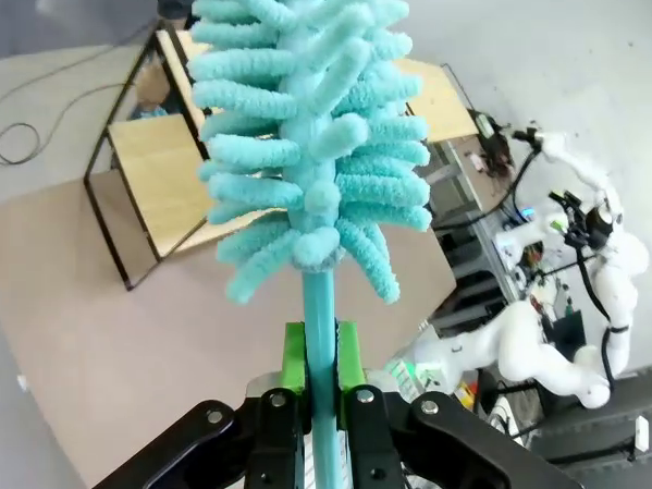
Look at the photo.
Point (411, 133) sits 11 centimeters from the camera.
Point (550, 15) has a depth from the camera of 265 centimeters.
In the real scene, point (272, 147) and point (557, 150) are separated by 218 centimeters, point to point.
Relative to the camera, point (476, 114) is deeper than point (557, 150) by 67 centimeters.
